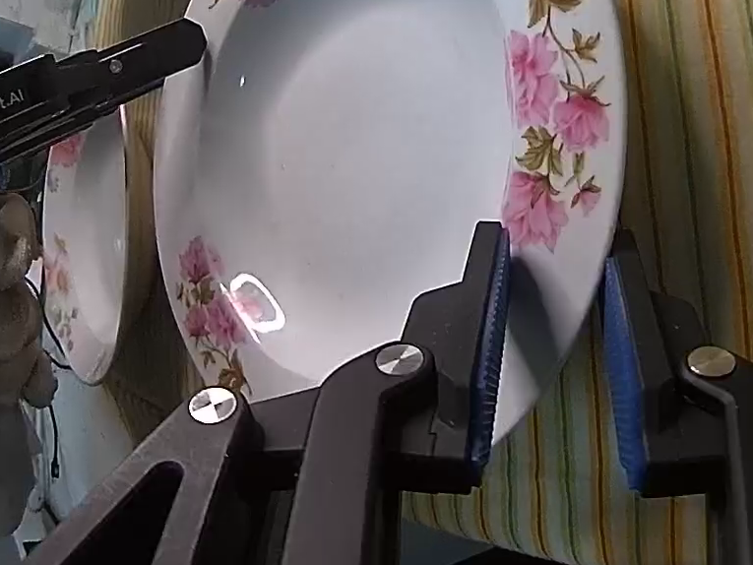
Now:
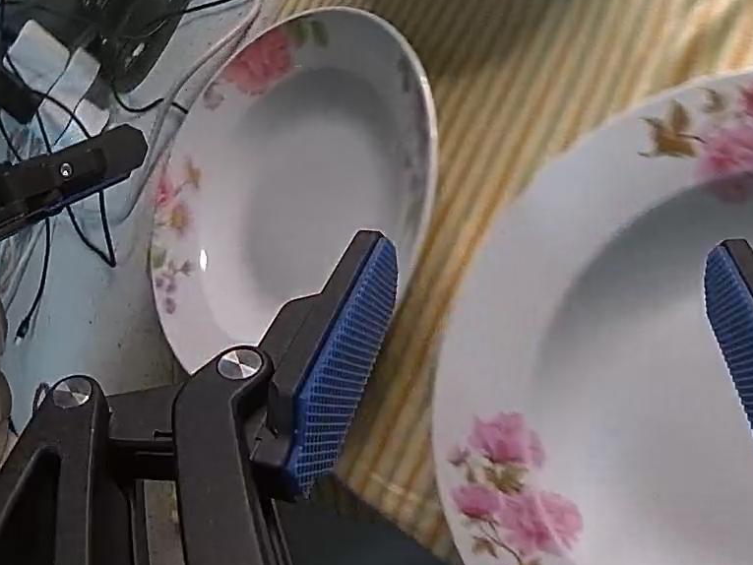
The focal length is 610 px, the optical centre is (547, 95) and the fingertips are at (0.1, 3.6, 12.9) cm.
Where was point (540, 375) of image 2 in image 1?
[197, 187]
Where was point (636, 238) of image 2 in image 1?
[225, 63]
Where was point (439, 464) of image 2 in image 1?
[173, 308]
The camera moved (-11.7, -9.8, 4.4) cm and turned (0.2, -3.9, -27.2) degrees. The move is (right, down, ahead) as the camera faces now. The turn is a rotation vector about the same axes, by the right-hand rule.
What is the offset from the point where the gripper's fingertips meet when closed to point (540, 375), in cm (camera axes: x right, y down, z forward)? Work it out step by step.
Same point in image 1: (197, 187)
Lens distortion: too large to triangulate
Depth by eye ≈ 16.0 cm
Right of the camera ≈ -0.2 cm
Down from the camera ≈ 7.9 cm
Offset = (right, down, depth) - fingertips = (-0.2, 7.9, 16.0) - (0.1, 3.6, 12.9) = (-0.3, 4.3, 3.1) cm
Between the fingers? no
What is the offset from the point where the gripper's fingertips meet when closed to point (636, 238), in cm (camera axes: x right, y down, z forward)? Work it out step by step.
Same point in image 1: (225, 63)
Lens distortion: too large to triangulate
Depth by eye ≈ 17.3 cm
Right of the camera ≈ 2.6 cm
Down from the camera ≈ 4.2 cm
Offset = (right, down, depth) - fingertips = (2.6, 4.2, 17.3) - (0.1, 3.6, 12.9) = (2.5, 0.6, 4.4) cm
Between the fingers? no
